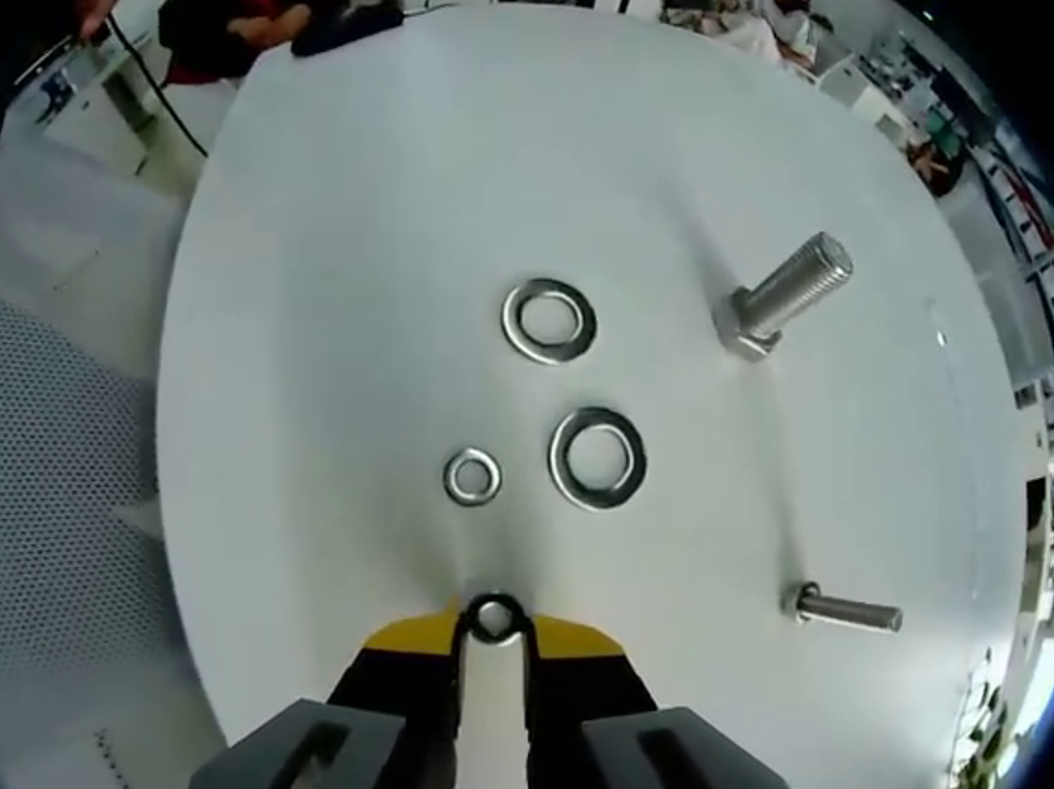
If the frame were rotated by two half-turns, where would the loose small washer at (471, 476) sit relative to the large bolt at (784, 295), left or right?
left
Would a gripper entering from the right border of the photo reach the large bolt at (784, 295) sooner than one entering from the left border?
yes
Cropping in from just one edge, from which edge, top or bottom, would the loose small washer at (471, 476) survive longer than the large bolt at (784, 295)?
top
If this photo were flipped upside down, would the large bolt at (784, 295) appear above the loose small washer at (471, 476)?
no
